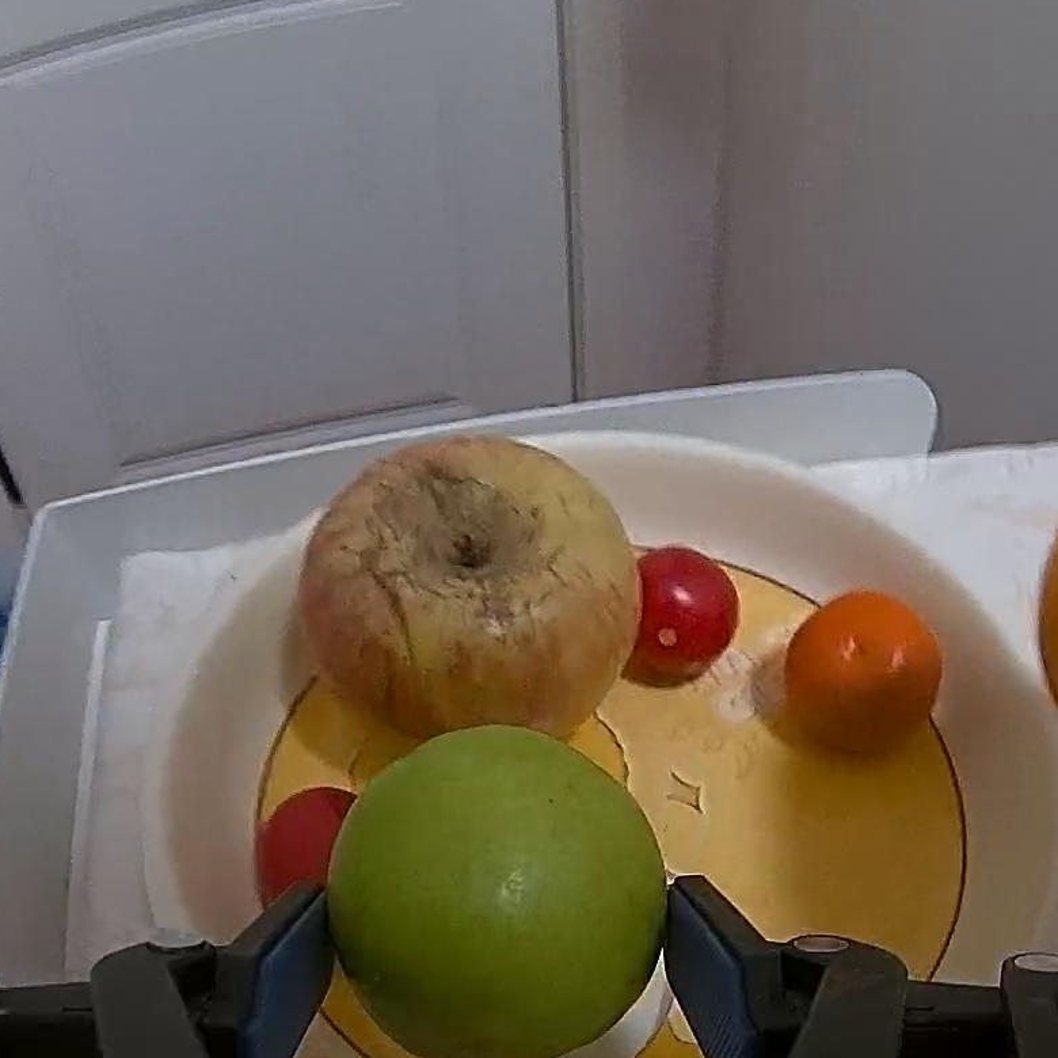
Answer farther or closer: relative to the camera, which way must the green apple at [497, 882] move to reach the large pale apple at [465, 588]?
Farther.
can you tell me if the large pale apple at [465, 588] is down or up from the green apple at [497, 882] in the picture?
Up.
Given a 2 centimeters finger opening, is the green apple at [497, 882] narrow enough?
Nope.
